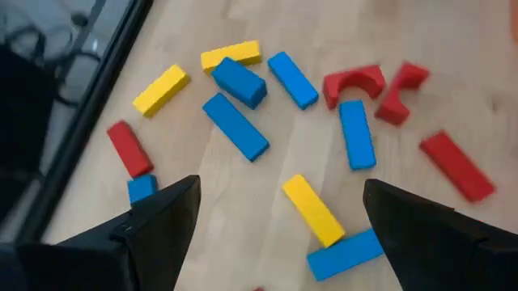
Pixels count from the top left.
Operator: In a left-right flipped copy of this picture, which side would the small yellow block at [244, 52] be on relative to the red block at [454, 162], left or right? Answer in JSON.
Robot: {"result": "right"}
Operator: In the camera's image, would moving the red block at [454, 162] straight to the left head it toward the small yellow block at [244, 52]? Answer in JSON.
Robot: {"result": "yes"}
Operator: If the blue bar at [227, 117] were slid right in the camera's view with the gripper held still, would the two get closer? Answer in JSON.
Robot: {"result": "yes"}
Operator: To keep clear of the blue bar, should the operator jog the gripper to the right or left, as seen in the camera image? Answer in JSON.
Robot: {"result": "right"}
